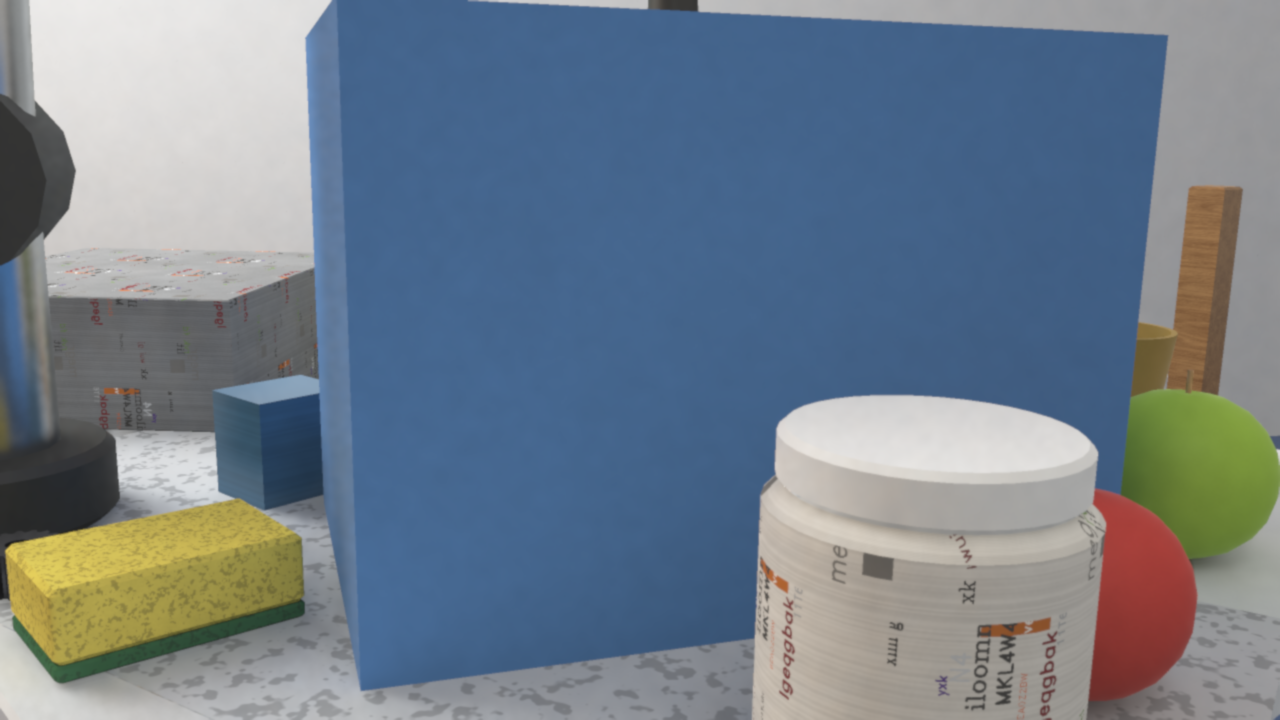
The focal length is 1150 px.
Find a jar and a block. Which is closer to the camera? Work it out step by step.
Jar: pixel (926, 564), depth ≈ 26.1 cm
Block: pixel (269, 441), depth ≈ 54.9 cm
Comparison: 26.1 < 54.9
Closer: jar
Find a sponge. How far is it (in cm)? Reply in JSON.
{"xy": [152, 586], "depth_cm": 39.5}
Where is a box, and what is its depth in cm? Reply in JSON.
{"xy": [175, 331], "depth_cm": 67.6}
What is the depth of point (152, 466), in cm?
61.9
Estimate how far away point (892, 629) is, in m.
0.266
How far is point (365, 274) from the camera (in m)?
0.354
